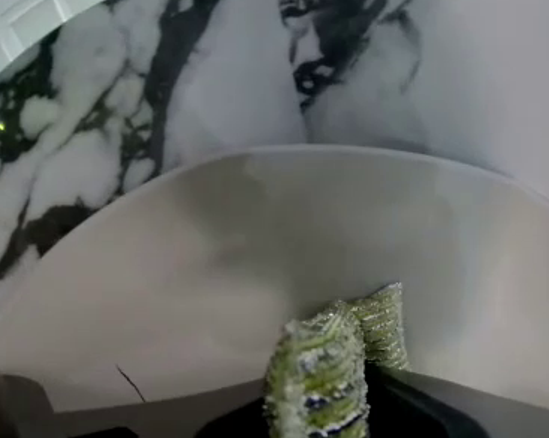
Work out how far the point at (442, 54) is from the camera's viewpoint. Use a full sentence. The point at (442, 54) sits 61mm from the camera.
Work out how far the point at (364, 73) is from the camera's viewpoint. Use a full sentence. The point at (364, 73) sits 91mm from the camera.
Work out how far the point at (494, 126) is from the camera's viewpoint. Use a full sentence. The point at (494, 126) sits 59mm from the camera.
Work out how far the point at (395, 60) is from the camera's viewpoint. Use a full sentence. The point at (395, 60) sits 77mm from the camera.
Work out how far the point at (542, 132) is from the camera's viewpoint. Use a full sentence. The point at (542, 132) sits 44mm from the camera.
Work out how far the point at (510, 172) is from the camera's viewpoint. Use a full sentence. The point at (510, 172) sits 61mm from the camera.
